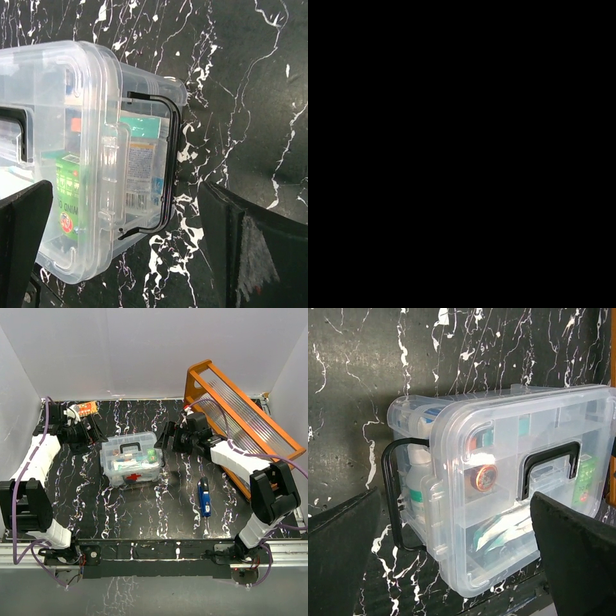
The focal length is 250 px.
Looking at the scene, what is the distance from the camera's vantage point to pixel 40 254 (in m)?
0.190

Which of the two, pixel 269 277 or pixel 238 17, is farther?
pixel 238 17

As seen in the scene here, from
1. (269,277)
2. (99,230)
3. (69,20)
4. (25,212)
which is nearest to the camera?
(269,277)

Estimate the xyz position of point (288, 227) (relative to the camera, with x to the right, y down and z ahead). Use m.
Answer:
(0.041, 0.022, 0.078)

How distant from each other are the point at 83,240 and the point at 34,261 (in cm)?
5.1

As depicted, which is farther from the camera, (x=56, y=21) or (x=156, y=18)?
(x=56, y=21)

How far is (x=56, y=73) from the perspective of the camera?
16.2 cm

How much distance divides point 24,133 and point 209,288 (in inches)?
9.18

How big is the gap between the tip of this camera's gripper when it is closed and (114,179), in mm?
15

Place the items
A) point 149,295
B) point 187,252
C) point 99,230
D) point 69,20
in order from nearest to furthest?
point 99,230 → point 187,252 → point 149,295 → point 69,20

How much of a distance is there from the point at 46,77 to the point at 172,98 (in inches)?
4.38

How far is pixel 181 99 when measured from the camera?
0.245 meters

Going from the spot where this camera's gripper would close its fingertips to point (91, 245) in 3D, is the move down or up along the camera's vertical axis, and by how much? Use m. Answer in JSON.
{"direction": "down", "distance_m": 0.044}

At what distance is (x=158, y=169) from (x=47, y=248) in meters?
0.121

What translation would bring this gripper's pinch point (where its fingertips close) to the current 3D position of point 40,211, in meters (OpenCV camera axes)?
(-0.041, 0.011, -0.023)

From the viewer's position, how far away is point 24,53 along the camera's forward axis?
0.179 m

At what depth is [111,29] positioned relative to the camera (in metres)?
0.299

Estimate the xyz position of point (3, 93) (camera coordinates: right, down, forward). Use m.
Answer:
(-0.124, -0.050, 0.200)

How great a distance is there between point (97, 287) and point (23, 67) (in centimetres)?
31.5

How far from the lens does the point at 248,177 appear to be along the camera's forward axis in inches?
9.09

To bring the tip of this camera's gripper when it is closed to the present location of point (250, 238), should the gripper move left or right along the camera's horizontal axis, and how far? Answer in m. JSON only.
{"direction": "right", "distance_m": 0.050}

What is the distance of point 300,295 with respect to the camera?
66 mm

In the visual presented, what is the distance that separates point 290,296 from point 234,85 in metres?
0.191

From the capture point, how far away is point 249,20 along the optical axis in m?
0.218

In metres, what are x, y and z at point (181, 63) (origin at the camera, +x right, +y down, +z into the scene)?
(0.027, -0.090, 0.255)

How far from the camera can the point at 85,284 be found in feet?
1.231

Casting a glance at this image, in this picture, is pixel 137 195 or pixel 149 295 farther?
pixel 149 295
